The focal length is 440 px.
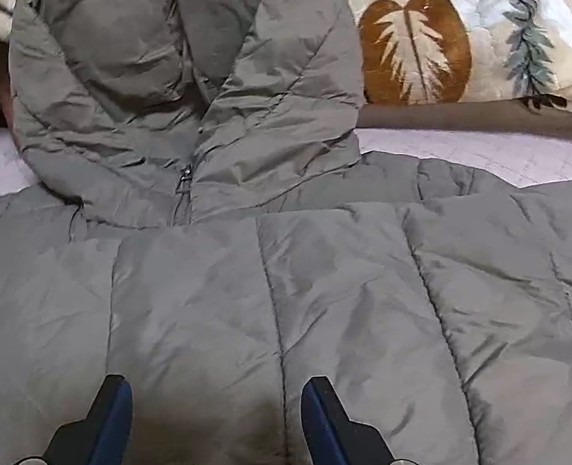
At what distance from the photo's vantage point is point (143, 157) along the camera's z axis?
1.007ft

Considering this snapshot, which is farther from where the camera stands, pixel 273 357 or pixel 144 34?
pixel 144 34

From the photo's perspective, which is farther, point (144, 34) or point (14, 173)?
point (14, 173)

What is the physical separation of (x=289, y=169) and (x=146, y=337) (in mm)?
152

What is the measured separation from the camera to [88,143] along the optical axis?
0.977 feet

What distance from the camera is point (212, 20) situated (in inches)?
12.29

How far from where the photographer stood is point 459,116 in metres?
0.395

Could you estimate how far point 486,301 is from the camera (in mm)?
174

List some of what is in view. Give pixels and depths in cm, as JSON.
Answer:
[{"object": "grey-brown hooded puffer jacket", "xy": [223, 295], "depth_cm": 18.8}]

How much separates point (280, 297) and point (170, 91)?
0.767 feet

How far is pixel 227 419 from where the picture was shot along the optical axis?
0.470ft

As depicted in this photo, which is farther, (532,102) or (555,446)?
(532,102)

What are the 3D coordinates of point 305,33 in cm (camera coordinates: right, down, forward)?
(1.8, -13.6, 27.6)

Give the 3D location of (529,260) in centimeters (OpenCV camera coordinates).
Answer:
(11.9, 1.1, 18.7)

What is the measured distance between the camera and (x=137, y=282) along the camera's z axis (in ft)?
0.639

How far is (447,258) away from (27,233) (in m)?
0.257

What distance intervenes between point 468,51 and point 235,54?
0.207 meters

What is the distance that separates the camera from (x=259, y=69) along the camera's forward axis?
282 millimetres
